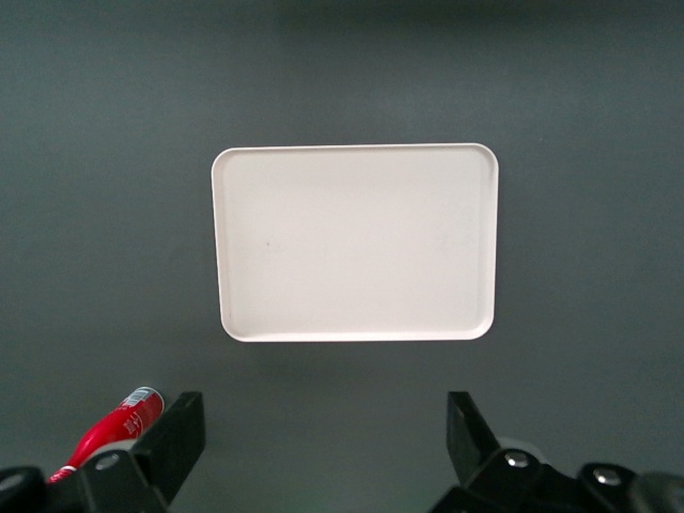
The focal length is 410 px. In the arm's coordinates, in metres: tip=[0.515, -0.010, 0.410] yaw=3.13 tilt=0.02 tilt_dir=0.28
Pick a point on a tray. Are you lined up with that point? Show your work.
Tray: pixel (355, 242)
Spot straight below the gripper: (347, 255)
Offset right in the picture ≈ 0.011 m
Offset up in the picture ≈ 0.018 m
Picture right, in the arm's axes = (cos(yaw), sin(yaw)) = (cos(3.13), sin(3.13)) = (-1.000, 0.012)
Picture up, in the arm's axes = (-sin(yaw), cos(yaw)) = (-0.012, -1.000)
Move = offset right * picture right + offset up * picture up = 0.011 * (-1.000, 0.012) + 0.018 * (-0.012, -1.000) = (-0.011, -0.018) m
Goal = tip + move = (0.515, -0.010) + (-0.011, -0.018) = (0.504, -0.028) m
Length of the move = sqrt((-0.011)^2 + (-0.018)^2) = 0.021 m
Lined up (within 0.02 m)? 0.021 >= 0.02, so no
